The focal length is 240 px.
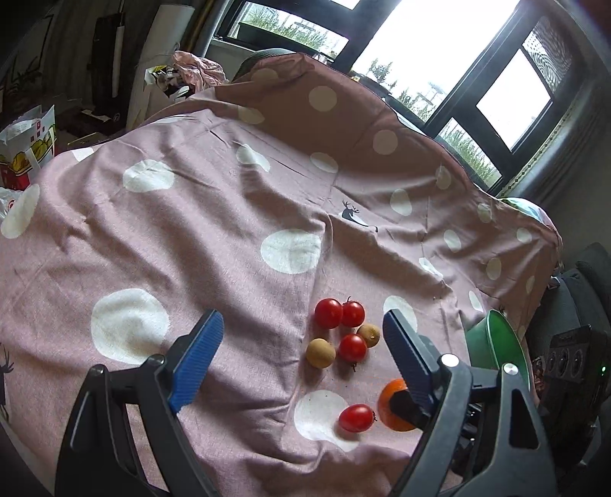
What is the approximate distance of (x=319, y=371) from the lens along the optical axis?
7.59 inches

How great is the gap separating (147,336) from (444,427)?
176 mm

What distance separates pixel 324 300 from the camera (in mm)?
224

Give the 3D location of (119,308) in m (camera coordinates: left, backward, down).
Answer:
(0.142, -0.132, 0.044)

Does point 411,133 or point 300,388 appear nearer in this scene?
point 300,388

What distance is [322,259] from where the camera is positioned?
0.896 feet

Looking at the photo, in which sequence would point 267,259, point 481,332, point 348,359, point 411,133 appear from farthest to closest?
point 411,133 → point 481,332 → point 267,259 → point 348,359

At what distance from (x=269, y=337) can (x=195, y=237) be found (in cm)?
11.3

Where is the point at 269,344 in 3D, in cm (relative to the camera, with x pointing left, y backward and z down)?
(2.7, -16.2, 6.9)

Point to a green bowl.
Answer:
(493, 346)

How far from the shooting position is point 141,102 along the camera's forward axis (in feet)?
1.209

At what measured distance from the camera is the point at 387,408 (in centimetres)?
11.4

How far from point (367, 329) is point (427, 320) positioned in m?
0.152

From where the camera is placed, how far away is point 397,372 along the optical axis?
0.230m

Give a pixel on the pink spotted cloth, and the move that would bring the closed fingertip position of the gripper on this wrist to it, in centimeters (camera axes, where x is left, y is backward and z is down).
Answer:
[214, 229], offset (9.5, -9.9, -5.6)

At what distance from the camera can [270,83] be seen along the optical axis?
17.19 inches

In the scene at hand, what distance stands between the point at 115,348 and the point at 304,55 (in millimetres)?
633

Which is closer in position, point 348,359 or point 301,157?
point 348,359

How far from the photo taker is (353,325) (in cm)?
23.4
